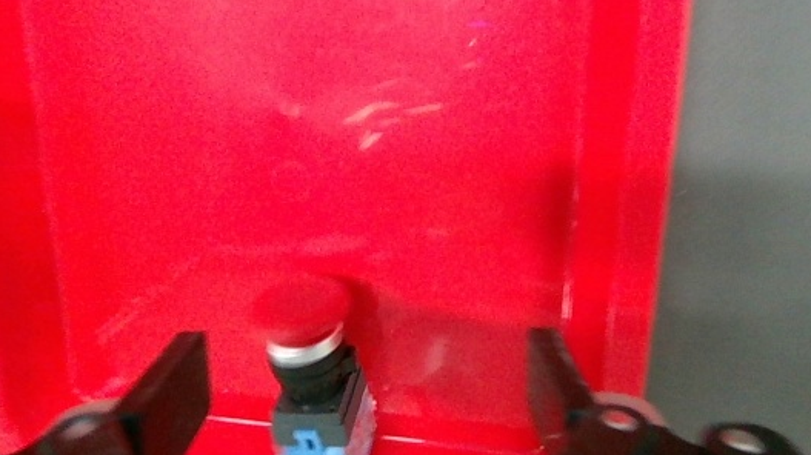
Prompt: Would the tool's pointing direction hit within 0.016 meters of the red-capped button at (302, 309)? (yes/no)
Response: no

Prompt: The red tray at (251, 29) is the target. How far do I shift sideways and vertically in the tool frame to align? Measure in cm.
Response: The alignment correction needed for the red tray at (251, 29) in the end effector's frame is 4.8 centimeters left and 10.1 centimeters up.

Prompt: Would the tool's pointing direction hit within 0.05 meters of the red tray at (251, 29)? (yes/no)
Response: no

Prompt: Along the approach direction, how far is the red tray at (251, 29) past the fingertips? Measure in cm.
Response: To be level with the red tray at (251, 29), the gripper must still advance 6.5 centimeters.

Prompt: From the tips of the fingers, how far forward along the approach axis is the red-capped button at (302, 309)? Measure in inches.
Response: The gripper's remaining advance to be level with the red-capped button at (302, 309) is 3.1 inches.

